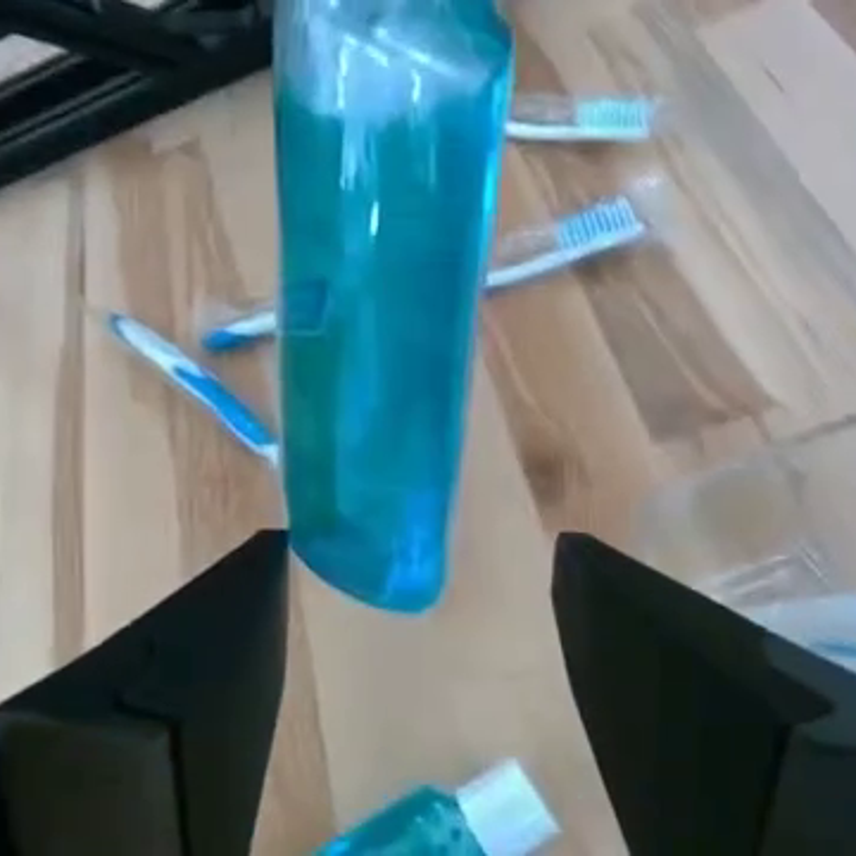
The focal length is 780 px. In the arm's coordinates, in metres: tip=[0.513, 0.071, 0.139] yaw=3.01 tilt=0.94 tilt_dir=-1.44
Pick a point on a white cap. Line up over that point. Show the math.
White cap: pixel (510, 821)
Going straight down, the gripper lands at: (423, 563)
Gap right in the picture: about -0.012 m, ignoring height (the point only appears right of the landing spot because of the viewpoint)
Gap up in the picture: about -0.025 m
Picture right, in the arm's axes = (cos(yaw), sin(yaw)) = (cos(3.01), sin(3.01)) = (-0.991, 0.131)
Picture up, in the arm's axes = (-sin(yaw), cos(yaw)) = (-0.131, -0.991)
Move = gap right * picture right + gap up * picture up = -0.012 * (-0.991, 0.131) + (-0.025) * (-0.131, -0.991) = (0.015, 0.023) m
Target = tip + move = (0.513, 0.071) + (0.015, 0.023) = (0.528, 0.094) m
Distance to move = sqrt(0.015^2 + 0.023^2) = 0.027 m
Lined up before moving (within 0.02 m)? 0.027 >= 0.02, so no
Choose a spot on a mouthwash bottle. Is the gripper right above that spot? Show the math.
Mouthwash bottle: pixel (393, 67)
Going straight down, the gripper lands at: (423, 563)
Gap right in the picture: about 0.013 m, ignoring height (the point only appears left of the landing spot because of the viewpoint)
Gap up in the picture: about 0.030 m
Picture right, in the arm's axes = (cos(yaw), sin(yaw)) = (cos(3.01), sin(3.01)) = (-0.991, 0.131)
Picture up, in the arm's axes = (-sin(yaw), cos(yaw)) = (-0.131, -0.991)
Move = gap right * picture right + gap up * picture up = 0.013 * (-0.991, 0.131) + 0.030 * (-0.131, -0.991) = (-0.017, -0.028) m
Target = tip + move = (0.513, 0.071) + (-0.017, -0.028) = (0.496, 0.043) m
Distance to move = sqrt((-0.017)^2 + (-0.028)^2) = 0.033 m
Lined up (within 0.02 m)? 0.033 >= 0.02, so no
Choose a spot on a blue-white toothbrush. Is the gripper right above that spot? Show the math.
Blue-white toothbrush: pixel (189, 376)
Going straight down, the gripper lands at: (423, 563)
Gap right in the picture: about -0.129 m
Gap up in the picture: about 0.146 m
Picture right, in the arm's axes = (cos(yaw), sin(yaw)) = (cos(3.01), sin(3.01)) = (-0.991, 0.131)
Picture up, in the arm's axes = (-sin(yaw), cos(yaw)) = (-0.131, -0.991)
Move = gap right * picture right + gap up * picture up = -0.129 * (-0.991, 0.131) + 0.146 * (-0.131, -0.991) = (0.109, -0.162) m
Target = tip + move = (0.513, 0.071) + (0.109, -0.162) = (0.622, -0.091) m
Distance to move = sqrt(0.109^2 + (-0.162)^2) = 0.195 m
Lined up (within 0.02 m)? 0.195 >= 0.02, so no
